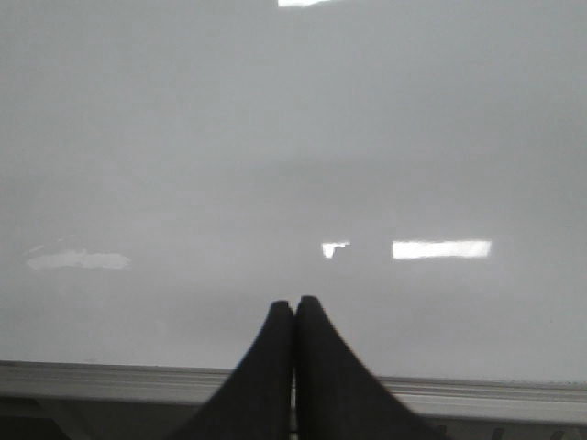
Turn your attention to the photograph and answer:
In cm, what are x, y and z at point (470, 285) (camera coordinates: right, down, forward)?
(9.1, 3.9, 23.5)

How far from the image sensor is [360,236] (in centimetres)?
24.4

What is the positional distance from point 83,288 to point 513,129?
0.843ft

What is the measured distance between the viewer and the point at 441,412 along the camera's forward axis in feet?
0.760

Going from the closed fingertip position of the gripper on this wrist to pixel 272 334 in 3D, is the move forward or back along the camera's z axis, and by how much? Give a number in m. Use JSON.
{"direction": "back", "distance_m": 0.024}

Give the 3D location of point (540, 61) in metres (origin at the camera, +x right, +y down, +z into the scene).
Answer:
(0.122, -0.074, 0.227)

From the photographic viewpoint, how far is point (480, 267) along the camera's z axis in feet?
0.770

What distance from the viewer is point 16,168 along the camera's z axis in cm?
27.9

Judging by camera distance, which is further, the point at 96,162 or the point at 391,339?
the point at 96,162

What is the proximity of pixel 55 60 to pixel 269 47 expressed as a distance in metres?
0.133

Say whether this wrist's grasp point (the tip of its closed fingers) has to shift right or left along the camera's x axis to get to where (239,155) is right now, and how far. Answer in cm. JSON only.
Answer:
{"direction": "left", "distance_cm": 3.3}

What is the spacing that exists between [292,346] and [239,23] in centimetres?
21.1

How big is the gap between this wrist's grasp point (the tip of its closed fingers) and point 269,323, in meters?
0.021

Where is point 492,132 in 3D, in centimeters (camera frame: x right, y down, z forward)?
(10.0, -4.0, 23.2)

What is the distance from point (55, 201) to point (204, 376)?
0.453ft

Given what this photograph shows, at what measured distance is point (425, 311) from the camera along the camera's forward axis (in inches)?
9.41

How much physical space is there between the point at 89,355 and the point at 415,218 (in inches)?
8.10

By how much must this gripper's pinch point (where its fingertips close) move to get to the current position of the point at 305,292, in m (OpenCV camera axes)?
(0.004, 0.014, 0.133)

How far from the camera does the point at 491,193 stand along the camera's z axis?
0.233 metres

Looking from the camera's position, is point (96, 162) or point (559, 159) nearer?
point (559, 159)

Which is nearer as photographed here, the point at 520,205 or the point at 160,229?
the point at 520,205

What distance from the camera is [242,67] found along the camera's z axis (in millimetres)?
253

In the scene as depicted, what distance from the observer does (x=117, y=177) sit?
0.876ft

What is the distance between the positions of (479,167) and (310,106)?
0.094 meters

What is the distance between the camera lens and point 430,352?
0.784 ft
